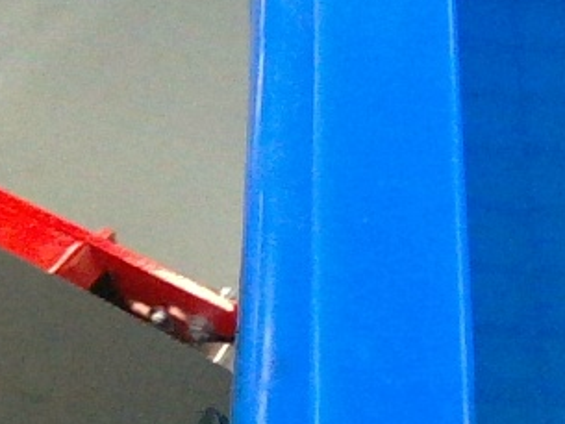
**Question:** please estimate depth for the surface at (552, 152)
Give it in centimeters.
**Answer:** It's about 25.6 cm away.

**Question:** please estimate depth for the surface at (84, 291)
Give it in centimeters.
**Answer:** 43.2 cm or so.

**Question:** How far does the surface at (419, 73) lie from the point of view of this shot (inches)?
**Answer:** Maybe 3.0 in.

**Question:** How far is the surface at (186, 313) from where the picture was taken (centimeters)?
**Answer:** Maybe 45.7 cm.

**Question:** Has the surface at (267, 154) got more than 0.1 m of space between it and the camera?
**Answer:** Nope.

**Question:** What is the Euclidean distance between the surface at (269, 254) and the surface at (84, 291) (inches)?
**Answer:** ~14.9 in

